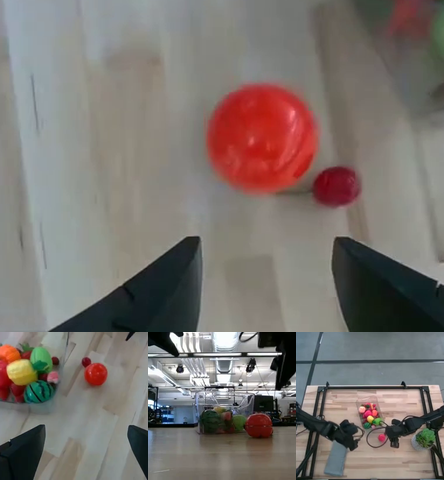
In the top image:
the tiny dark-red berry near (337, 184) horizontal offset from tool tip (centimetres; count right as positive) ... 4
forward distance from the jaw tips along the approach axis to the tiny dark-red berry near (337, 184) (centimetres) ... 9
